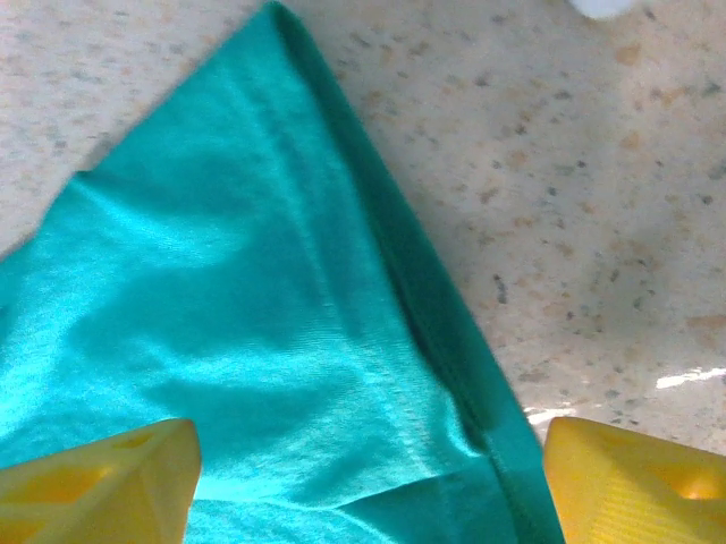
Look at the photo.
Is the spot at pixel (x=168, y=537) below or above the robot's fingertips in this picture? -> The spot at pixel (x=168, y=537) appears below the robot's fingertips in the picture.
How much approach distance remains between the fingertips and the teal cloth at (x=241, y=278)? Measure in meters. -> Close to 0.050m.
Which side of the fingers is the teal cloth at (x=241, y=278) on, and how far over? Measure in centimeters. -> From here, 3.8cm to the left.
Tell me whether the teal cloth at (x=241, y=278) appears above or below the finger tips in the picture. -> In the picture, the teal cloth at (x=241, y=278) is above the finger tips.
